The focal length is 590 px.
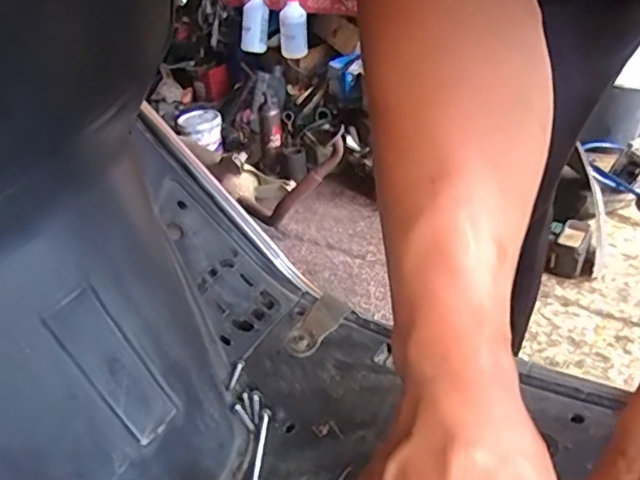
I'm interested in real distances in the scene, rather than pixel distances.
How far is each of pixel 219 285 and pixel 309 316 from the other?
0.10m

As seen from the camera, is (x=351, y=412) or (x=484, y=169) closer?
(x=484, y=169)

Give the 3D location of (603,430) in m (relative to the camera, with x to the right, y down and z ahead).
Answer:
(0.206, 0.138, 0.430)

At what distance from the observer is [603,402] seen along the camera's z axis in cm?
44.2

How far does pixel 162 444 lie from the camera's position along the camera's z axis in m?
0.43

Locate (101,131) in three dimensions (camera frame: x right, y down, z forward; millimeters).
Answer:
(-135, -67, 369)

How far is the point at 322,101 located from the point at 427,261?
1.50 m

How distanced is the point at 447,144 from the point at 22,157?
0.22 meters

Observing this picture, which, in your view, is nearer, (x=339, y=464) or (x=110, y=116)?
(x=110, y=116)

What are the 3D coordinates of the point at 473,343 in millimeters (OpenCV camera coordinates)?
(64, 43, 247)

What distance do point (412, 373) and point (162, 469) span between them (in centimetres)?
25.9

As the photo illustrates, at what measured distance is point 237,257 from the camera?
0.62 meters

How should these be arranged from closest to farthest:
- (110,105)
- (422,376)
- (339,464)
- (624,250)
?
(422,376), (110,105), (339,464), (624,250)

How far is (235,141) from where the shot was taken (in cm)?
168.4

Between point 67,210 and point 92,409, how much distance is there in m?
0.13

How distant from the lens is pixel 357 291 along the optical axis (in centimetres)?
113.5

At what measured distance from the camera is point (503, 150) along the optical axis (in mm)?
270

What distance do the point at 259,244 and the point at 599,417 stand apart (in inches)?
14.16

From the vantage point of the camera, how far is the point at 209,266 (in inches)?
23.66

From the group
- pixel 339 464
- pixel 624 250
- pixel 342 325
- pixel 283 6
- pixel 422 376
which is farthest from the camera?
pixel 283 6

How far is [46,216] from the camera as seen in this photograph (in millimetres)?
358

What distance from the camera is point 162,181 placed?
0.60 meters
